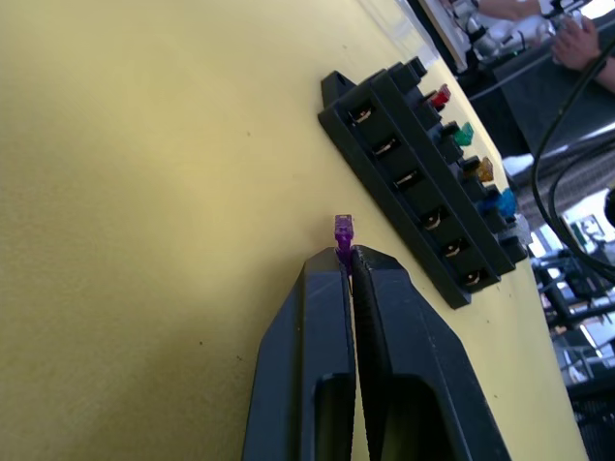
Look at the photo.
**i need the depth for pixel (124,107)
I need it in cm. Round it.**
~9cm.

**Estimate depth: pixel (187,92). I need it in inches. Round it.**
~4in.

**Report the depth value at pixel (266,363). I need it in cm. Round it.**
~6cm.

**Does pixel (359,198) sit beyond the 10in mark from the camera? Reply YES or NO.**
NO.

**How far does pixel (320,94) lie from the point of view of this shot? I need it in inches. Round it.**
~7in.

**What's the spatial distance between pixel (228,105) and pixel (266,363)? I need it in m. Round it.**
~0.08m.

